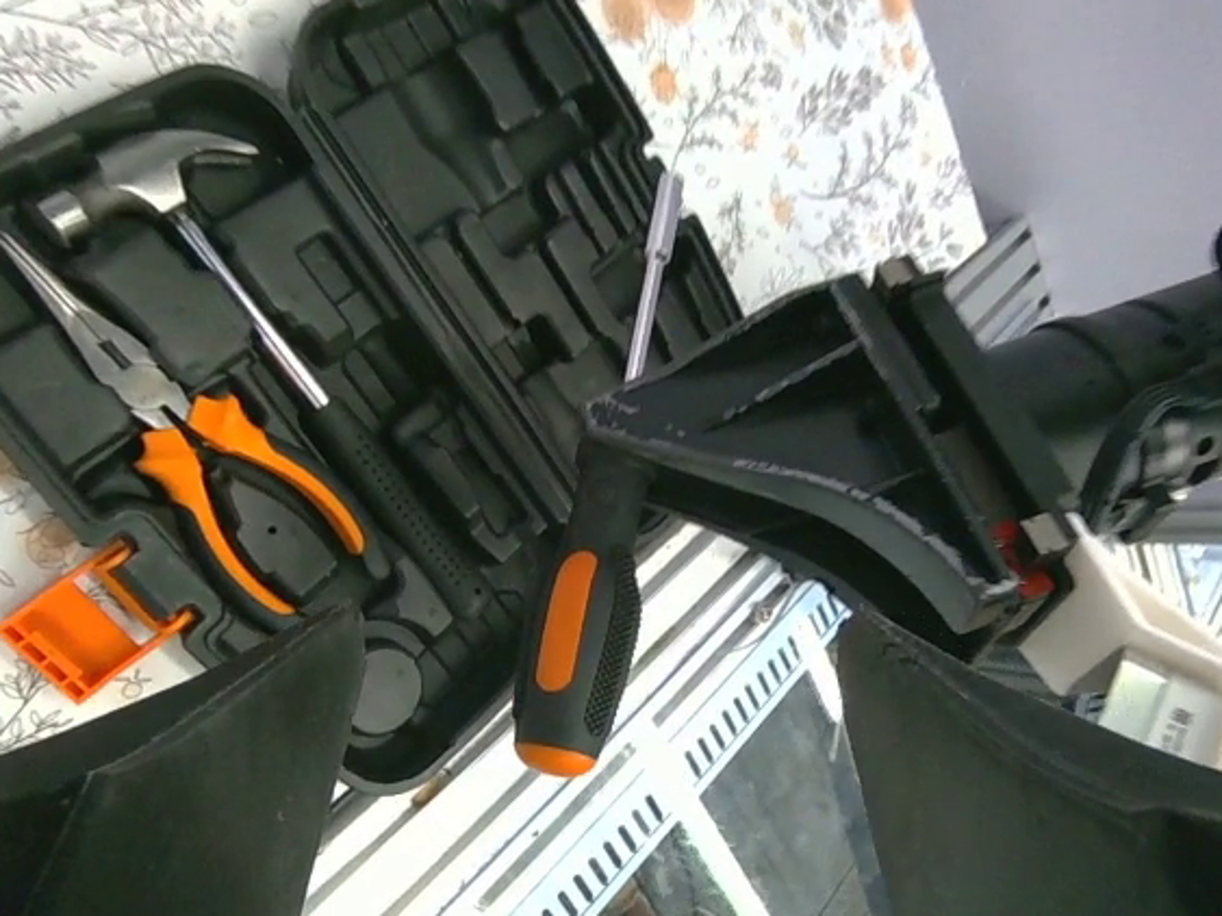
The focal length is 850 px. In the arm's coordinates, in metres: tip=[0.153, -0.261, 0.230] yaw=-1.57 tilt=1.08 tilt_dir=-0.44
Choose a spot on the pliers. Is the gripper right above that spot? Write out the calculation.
Pliers: at (181, 426)
Where the gripper would land: (267, 590)
Offset right in the picture ≈ -0.027 m
Offset up in the picture ≈ 0.057 m
Picture right, in the arm's axes = (cos(yaw), sin(yaw)) = (cos(-1.57), sin(-1.57)) = (0.001, -1.000)
Picture up, in the arm's axes = (-sin(yaw), cos(yaw)) = (1.000, 0.001)
Move = offset right × picture right + offset up × picture up = -0.027 × (0.001, -1.000) + 0.057 × (1.000, 0.001) = (0.057, 0.027) m
Target = tip + move = (0.153, -0.261) + (0.057, 0.027) = (0.210, -0.234) m
Distance to move = √(0.057² + 0.027²) = 0.063 m
Lined up (within 0.02 m)? 0.063 ≥ 0.02, so no
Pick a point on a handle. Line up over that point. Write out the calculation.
Handle: at (348, 448)
Where the gripper would land: (267, 590)
Offset right in the picture ≈ 0.031 m
Offset up in the picture ≈ 0.053 m
Picture right, in the arm's axes = (cos(yaw), sin(yaw)) = (cos(-1.57), sin(-1.57)) = (0.001, -1.000)
Picture up, in the arm's axes = (-sin(yaw), cos(yaw)) = (1.000, 0.001)
Move = offset right × picture right + offset up × picture up = 0.031 × (0.001, -1.000) + 0.053 × (1.000, 0.001) = (0.053, -0.031) m
Target = tip + move = (0.153, -0.261) + (0.053, -0.031) = (0.206, -0.292) m
Distance to move = √(0.053² + (-0.031)²) = 0.061 m
Already lined up (within 0.02 m)? 0.061 ≥ 0.02, so no
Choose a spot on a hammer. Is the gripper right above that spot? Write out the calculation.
Hammer: at (137, 176)
Where the gripper would land: (267, 590)
Offset right in the picture ≈ -0.044 m
Offset up in the picture ≈ 0.137 m
Picture right, in the arm's axes = (cos(yaw), sin(yaw)) = (cos(-1.57), sin(-1.57)) = (0.001, -1.000)
Picture up, in the arm's axes = (-sin(yaw), cos(yaw)) = (1.000, 0.001)
Move = offset right × picture right + offset up × picture up = -0.044 × (0.001, -1.000) + 0.137 × (1.000, 0.001) = (0.137, 0.044) m
Target = tip + move = (0.153, -0.261) + (0.137, 0.044) = (0.290, -0.217) m
Distance to move = √(0.137² + 0.044²) = 0.144 m
Lined up (within 0.02 m)? 0.144 ≥ 0.02, so no
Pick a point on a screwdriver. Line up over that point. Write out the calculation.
Screwdriver: at (584, 626)
Where the gripper would land: (267, 590)
Offset right in the picture ≈ 0.042 m
Offset up in the picture ≈ -0.006 m
Picture right, in the arm's axes = (cos(yaw), sin(yaw)) = (cos(-1.57), sin(-1.57)) = (0.001, -1.000)
Picture up, in the arm's axes = (-sin(yaw), cos(yaw)) = (1.000, 0.001)
Move = offset right × picture right + offset up × picture up = 0.042 × (0.001, -1.000) + (-0.006) × (1.000, 0.001) = (-0.006, -0.042) m
Target = tip + move = (0.153, -0.261) + (-0.006, -0.042) = (0.147, -0.303) m
Distance to move = √((-0.006)² + (-0.042)²) = 0.042 m
Already lined up (within 0.02 m)? 0.042 ≥ 0.02, so no
